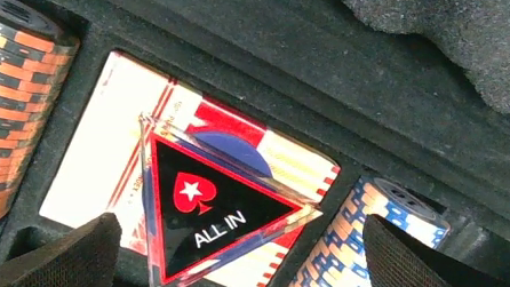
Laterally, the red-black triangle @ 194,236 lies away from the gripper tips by 1.7 cm to the left.
